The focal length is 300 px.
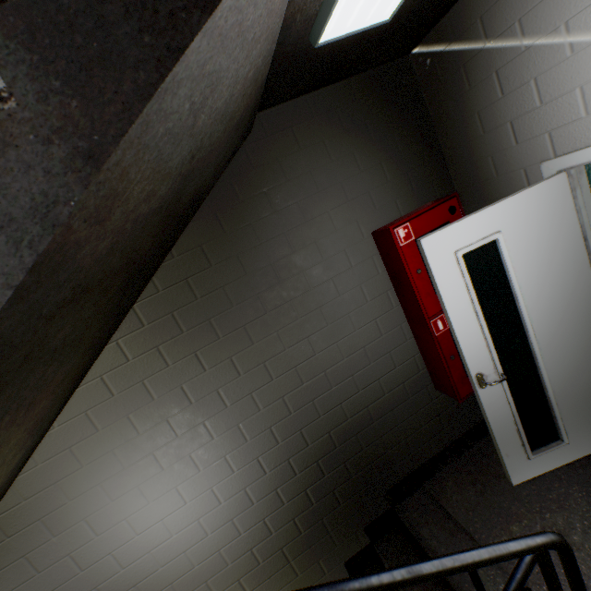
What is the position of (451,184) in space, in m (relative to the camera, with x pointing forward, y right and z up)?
(2.64, 1.39, 1.00)

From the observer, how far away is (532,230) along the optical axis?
1.90m

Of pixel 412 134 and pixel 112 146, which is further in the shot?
pixel 412 134

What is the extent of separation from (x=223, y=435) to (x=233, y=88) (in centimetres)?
222

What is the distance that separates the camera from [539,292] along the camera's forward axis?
1985 mm

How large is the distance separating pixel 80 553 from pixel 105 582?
299 mm

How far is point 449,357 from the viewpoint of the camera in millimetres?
2439

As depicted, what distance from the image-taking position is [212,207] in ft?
6.96

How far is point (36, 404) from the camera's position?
1294 millimetres

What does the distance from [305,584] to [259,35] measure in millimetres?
3781

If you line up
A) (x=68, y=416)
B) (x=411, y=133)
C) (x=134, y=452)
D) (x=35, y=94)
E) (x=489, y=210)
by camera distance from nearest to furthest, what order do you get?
1. (x=35, y=94)
2. (x=489, y=210)
3. (x=68, y=416)
4. (x=134, y=452)
5. (x=411, y=133)

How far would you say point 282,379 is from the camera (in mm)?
2367

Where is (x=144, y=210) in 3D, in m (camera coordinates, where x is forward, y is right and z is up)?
(1.05, -0.54, 0.30)

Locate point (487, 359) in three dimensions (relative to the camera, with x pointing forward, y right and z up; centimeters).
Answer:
(207, 134, -45)

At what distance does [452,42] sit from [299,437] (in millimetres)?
3181

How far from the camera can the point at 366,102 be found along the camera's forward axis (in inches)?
93.2

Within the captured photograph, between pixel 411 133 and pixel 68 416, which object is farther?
pixel 411 133

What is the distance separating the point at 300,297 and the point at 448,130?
6.07ft

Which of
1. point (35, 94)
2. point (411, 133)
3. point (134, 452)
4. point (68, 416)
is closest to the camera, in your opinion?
point (35, 94)

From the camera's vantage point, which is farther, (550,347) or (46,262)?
(550,347)

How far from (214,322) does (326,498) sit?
182cm

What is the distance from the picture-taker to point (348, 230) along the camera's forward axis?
7.93 ft

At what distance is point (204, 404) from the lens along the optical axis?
2219 mm
